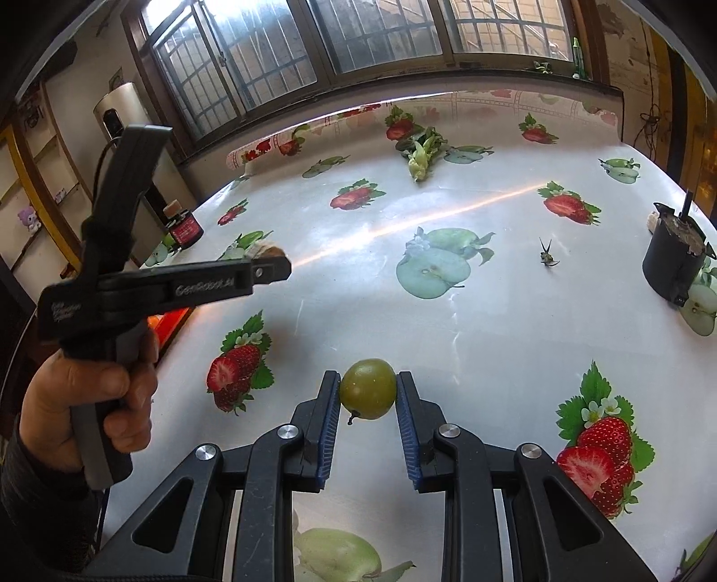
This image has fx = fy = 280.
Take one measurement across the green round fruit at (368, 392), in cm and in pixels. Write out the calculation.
Actual span ~ 2.7 cm
Opposite edges: (362, 359), (374, 419)
Span in the image = sqrt((374 - 362)**2 + (419 - 359)**2) = 61 px
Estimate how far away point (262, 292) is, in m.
0.264
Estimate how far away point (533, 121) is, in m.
0.365
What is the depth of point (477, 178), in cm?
30.2
